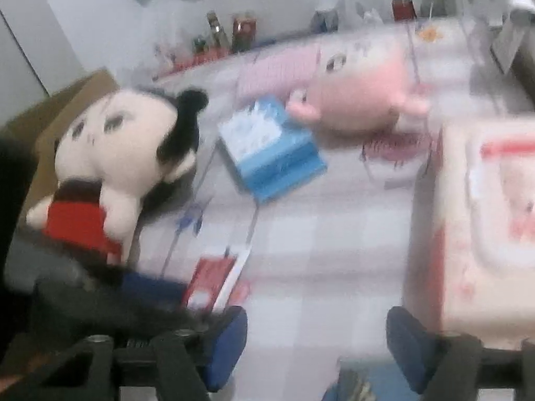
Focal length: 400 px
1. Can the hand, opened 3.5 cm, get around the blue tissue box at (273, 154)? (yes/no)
No
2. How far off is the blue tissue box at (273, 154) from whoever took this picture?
34.0 cm
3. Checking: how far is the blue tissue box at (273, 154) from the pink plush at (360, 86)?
9.5 cm
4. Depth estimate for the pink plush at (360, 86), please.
31.5 cm
